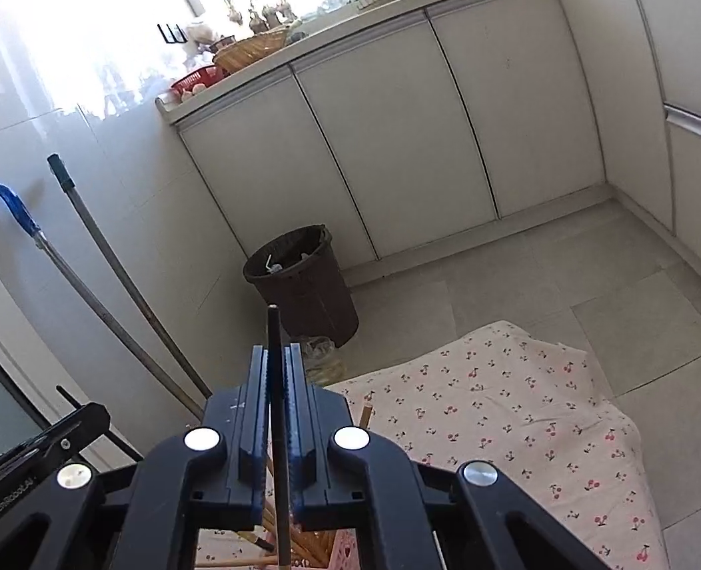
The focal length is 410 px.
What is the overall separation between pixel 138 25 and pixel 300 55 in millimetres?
597

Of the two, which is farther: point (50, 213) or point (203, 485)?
point (50, 213)

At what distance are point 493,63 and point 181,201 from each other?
3.129 ft

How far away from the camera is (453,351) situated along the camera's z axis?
59.4 centimetres

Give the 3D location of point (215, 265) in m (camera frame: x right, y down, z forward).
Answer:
(-0.387, -0.054, 1.137)

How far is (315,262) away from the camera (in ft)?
3.364

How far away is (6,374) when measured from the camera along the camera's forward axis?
36.2cm

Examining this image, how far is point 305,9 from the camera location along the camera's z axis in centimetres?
138.7

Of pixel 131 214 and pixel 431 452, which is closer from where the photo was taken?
pixel 431 452

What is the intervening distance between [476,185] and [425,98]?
29.7 cm

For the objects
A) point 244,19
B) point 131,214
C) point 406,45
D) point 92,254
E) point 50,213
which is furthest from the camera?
point 244,19

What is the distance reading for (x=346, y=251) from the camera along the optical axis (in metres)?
1.304

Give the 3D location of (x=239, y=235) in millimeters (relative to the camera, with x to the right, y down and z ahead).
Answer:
(-357, -161, 1287)

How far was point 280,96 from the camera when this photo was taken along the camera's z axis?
3.422ft

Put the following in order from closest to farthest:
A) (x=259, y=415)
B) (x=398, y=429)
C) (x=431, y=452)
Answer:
(x=259, y=415) < (x=431, y=452) < (x=398, y=429)

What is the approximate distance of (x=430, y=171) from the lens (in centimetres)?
114.5

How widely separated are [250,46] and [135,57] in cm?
36.1

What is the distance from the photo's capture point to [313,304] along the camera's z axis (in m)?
1.072

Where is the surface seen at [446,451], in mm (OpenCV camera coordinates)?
(121, 199, 457)

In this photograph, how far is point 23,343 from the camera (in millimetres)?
399

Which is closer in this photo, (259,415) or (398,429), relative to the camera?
(259,415)

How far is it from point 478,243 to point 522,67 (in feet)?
1.833

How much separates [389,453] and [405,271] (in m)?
1.260
